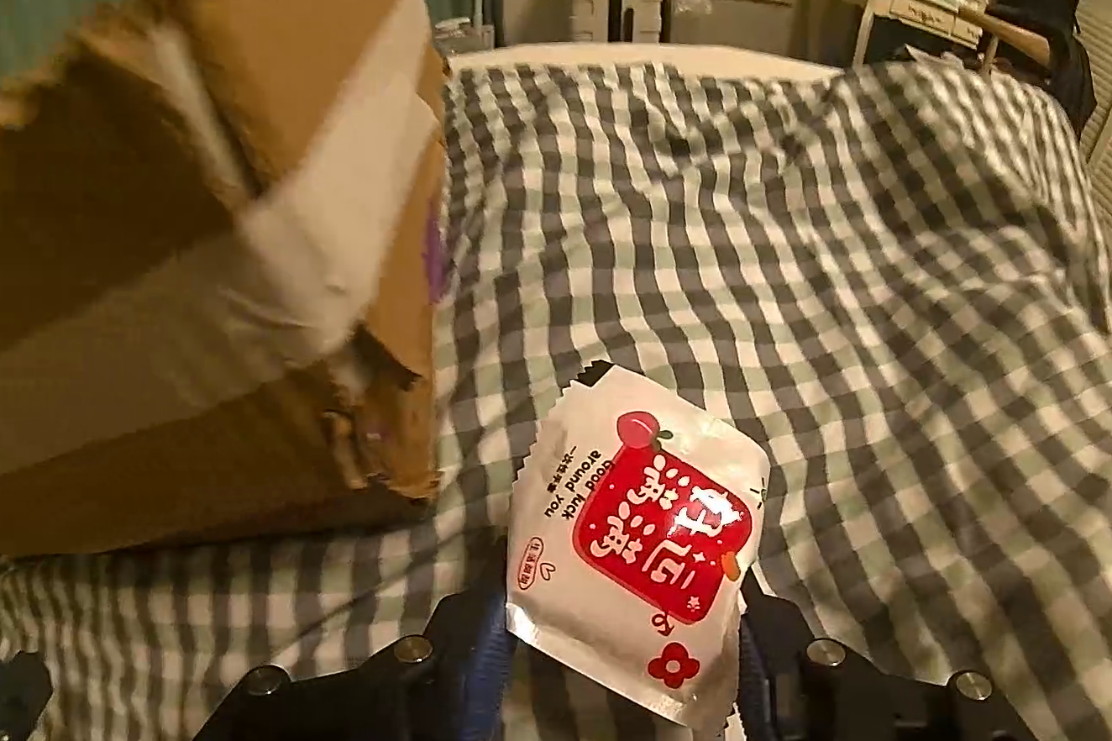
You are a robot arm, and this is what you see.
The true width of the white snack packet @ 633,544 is 50mm.
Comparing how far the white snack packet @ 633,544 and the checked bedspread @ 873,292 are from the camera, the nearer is the white snack packet.
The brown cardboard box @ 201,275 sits 53mm from the camera.
